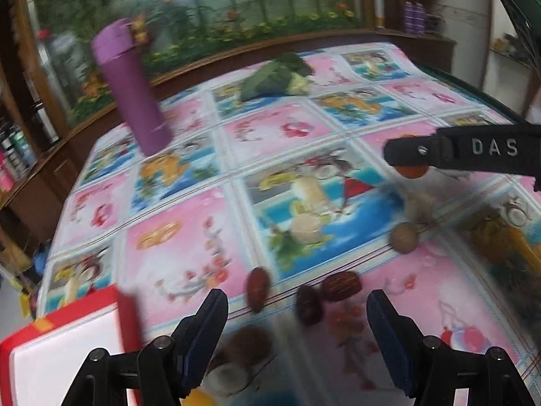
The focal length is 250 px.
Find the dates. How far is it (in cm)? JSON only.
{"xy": [308, 308], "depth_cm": 14.6}
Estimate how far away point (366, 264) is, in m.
0.173
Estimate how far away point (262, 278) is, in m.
0.165
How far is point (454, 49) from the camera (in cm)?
104.5
